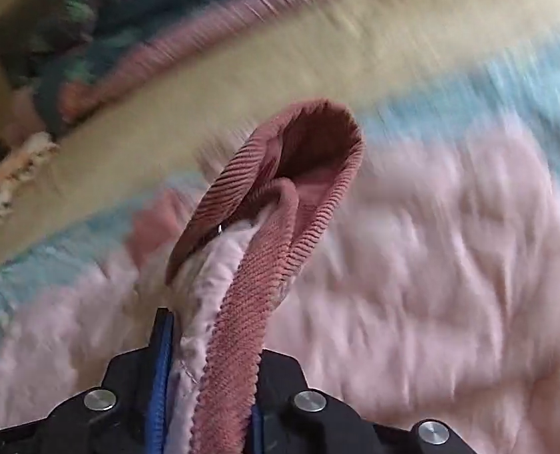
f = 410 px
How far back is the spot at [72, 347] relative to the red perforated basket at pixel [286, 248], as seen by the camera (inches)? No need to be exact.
Red perforated basket not visible
How far is the pink quilted jacket at pixel [473, 316] from where the picture was taken (inches)? No need to be exact.
8 inches
